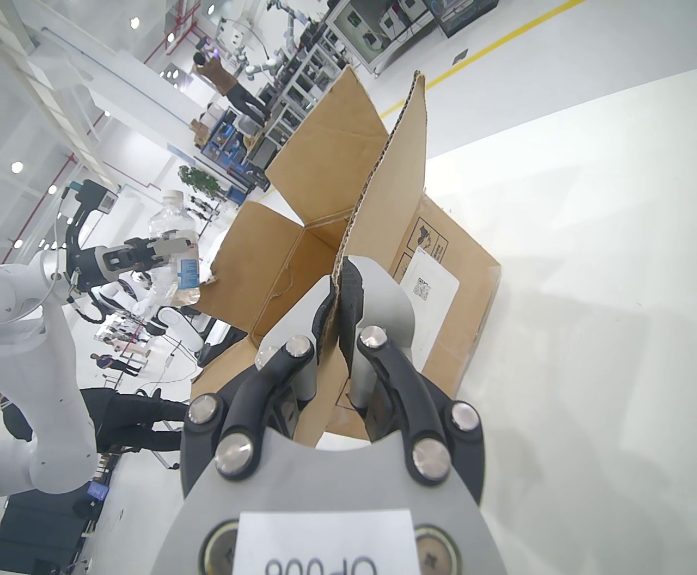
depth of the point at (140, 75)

4.603 meters.

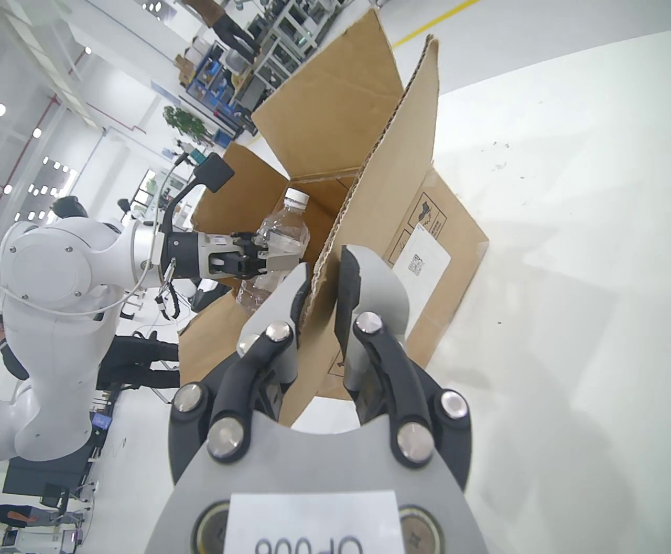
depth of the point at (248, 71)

4.350 meters.

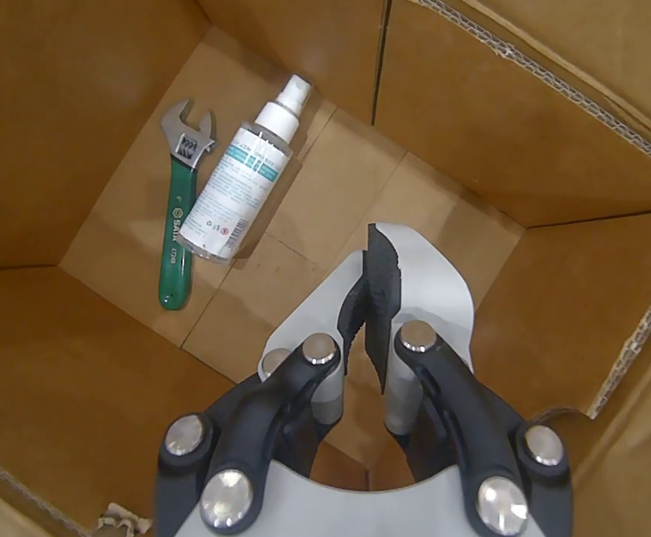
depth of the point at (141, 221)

0.292 meters.

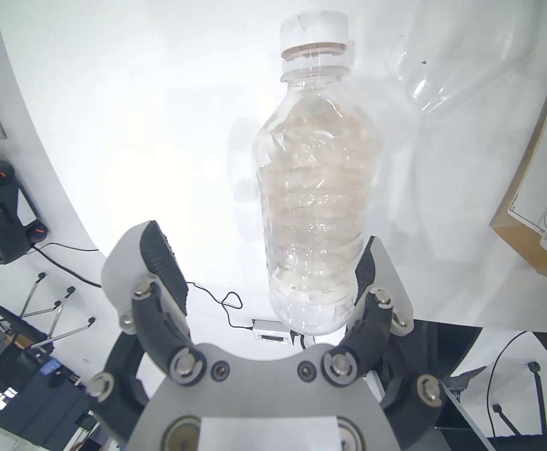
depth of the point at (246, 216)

0.185 meters.

